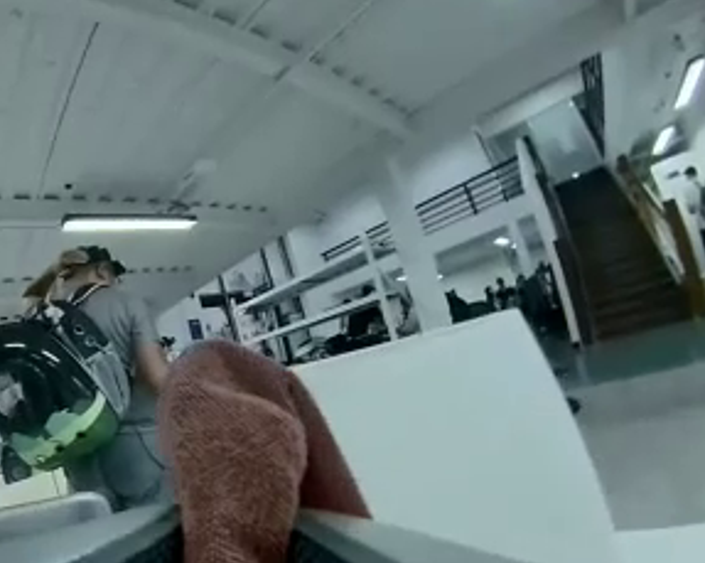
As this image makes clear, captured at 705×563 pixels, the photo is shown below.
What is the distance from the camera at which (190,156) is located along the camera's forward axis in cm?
275.9

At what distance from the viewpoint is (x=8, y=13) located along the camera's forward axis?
1021 mm

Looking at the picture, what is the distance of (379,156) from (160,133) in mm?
1972

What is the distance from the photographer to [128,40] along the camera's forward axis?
1.54m

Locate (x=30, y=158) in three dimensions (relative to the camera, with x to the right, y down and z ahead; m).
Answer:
(-2.105, -0.937, 1.872)

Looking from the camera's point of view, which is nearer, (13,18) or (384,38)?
(13,18)

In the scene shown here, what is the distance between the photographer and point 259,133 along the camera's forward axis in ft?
9.32

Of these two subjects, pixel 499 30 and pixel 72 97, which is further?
pixel 499 30

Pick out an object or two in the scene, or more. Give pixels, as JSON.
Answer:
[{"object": "shade", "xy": [440, 424]}]

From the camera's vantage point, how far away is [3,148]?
5.447ft

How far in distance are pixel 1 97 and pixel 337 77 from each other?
213.9 centimetres

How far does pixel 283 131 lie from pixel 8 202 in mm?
2302

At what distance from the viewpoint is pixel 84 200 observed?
2.60 meters

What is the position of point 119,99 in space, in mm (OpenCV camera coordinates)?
(-1337, -1172, 1872)

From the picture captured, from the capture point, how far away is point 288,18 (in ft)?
6.21

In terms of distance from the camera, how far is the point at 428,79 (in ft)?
9.56

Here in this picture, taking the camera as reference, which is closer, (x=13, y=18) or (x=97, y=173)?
(x=13, y=18)

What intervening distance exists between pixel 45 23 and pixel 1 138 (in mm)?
919
